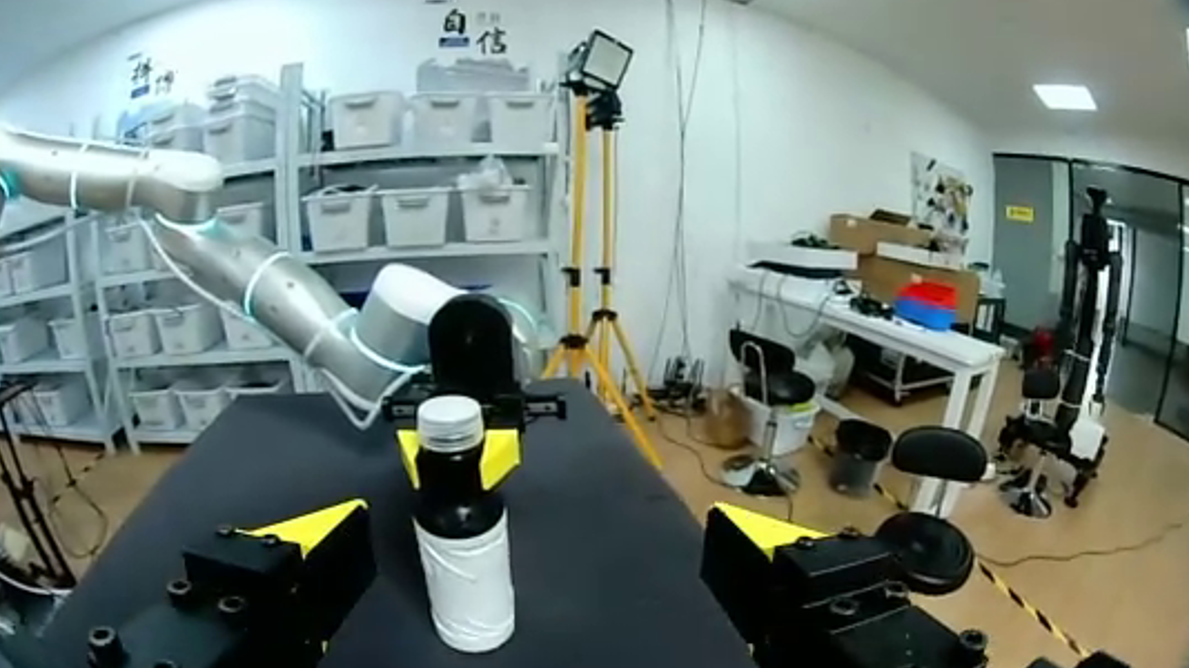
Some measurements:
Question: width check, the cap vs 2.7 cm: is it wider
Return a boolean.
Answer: True

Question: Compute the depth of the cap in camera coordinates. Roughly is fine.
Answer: It's 27 cm away.

